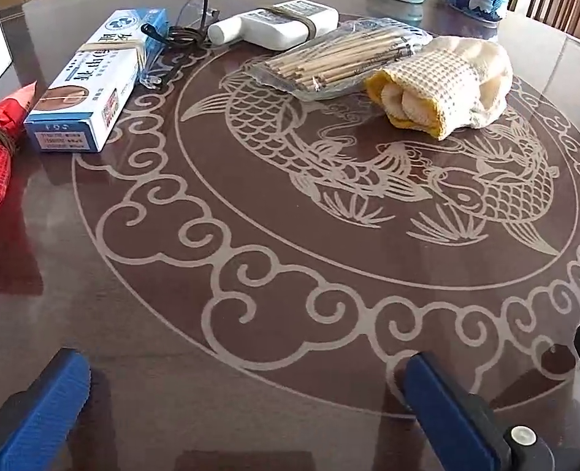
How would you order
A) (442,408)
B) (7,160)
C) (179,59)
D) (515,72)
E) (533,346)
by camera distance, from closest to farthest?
(442,408) < (533,346) < (7,160) < (179,59) < (515,72)

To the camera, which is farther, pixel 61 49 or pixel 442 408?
pixel 61 49

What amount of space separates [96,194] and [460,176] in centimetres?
17.9

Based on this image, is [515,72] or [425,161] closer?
[425,161]

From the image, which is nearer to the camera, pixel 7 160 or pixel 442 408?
pixel 442 408

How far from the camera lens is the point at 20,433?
0.057 metres

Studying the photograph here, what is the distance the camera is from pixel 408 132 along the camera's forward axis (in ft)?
0.658

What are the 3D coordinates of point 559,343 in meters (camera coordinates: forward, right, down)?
(0.129, 0.119, 0.045)

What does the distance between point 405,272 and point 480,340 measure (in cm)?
4.1

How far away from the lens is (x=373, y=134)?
0.195m

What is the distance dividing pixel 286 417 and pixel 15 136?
0.617 ft

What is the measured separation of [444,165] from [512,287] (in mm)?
74

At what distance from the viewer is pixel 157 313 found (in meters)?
0.123

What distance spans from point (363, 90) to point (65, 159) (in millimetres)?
178

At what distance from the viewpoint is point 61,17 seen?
0.304m

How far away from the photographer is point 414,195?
0.558 feet

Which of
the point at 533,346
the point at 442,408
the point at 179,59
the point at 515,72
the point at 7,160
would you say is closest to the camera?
the point at 442,408

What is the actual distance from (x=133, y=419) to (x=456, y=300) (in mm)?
124

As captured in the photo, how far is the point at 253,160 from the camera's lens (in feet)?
0.567

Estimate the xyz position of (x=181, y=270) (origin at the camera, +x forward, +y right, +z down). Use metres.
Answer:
(0.134, -0.040, 0.013)

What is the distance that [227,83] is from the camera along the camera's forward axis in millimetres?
214

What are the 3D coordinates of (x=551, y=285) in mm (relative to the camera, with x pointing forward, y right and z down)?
(147, 125, 22)

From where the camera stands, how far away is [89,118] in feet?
0.497
